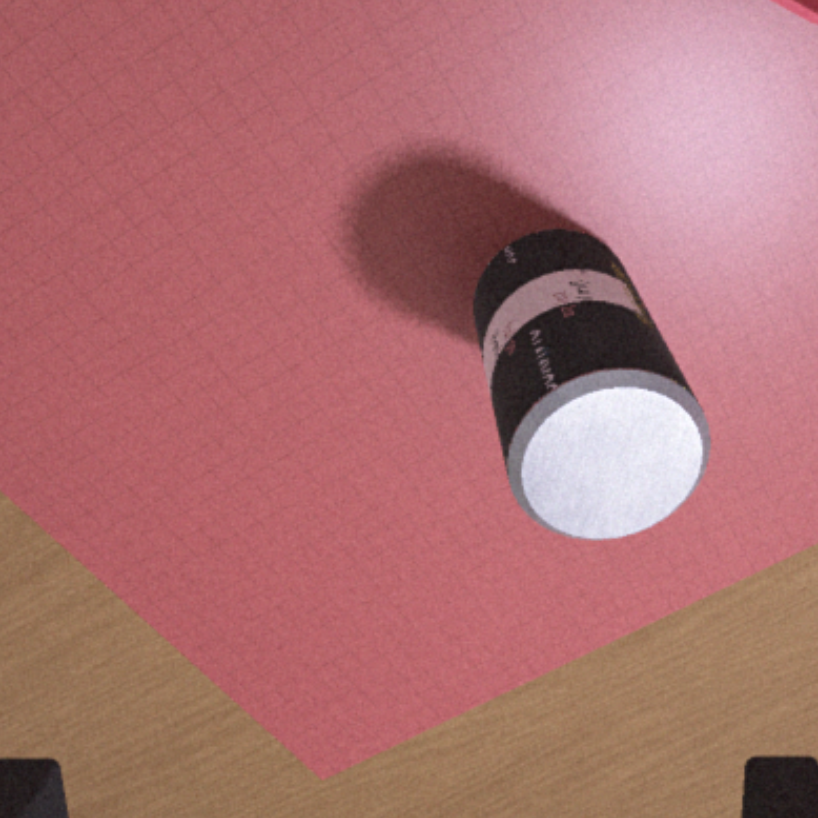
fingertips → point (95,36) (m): 0.309
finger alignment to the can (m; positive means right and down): (0.036, -0.007)
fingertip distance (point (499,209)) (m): 0.297
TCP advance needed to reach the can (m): 0.182
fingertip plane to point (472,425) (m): 0.318
